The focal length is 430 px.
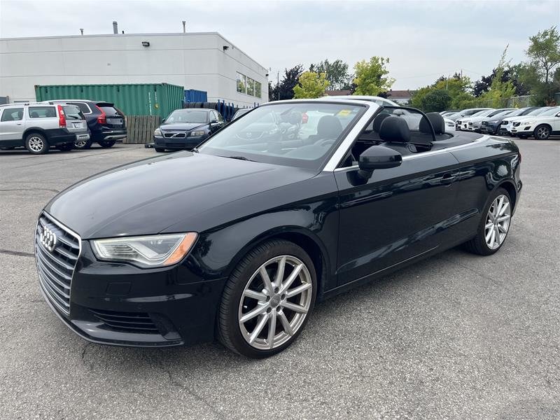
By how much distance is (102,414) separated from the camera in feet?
6.89

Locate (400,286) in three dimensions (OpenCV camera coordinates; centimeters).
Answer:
(103, 65, 364)

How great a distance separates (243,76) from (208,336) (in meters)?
39.7

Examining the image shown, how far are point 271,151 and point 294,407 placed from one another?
182 cm

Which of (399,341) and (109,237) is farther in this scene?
(399,341)

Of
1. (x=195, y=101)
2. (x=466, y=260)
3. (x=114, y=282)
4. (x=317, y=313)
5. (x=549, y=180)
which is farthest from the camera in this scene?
(x=195, y=101)

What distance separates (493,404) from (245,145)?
96.9 inches

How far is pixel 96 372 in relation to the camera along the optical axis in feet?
7.95

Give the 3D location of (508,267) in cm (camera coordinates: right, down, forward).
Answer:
(220, 56, 410)

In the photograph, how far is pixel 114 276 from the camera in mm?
2121

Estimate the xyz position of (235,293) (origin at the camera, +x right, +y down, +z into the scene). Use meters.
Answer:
(-0.24, 0.45, 2.30)

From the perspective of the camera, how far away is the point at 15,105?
14.1 m

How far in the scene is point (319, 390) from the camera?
2307 millimetres

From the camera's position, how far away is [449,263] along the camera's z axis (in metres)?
4.20

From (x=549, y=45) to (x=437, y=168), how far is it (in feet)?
131

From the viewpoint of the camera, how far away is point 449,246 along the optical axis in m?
3.91

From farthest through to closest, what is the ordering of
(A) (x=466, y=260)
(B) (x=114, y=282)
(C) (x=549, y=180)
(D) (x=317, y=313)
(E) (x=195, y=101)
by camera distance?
1. (E) (x=195, y=101)
2. (C) (x=549, y=180)
3. (A) (x=466, y=260)
4. (D) (x=317, y=313)
5. (B) (x=114, y=282)

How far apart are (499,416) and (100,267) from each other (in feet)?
6.99

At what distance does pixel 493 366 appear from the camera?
2.54 m

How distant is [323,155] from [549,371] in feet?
6.24

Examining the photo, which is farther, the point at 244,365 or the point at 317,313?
the point at 317,313

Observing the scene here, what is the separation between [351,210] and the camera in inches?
112

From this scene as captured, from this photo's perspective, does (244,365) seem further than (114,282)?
Yes
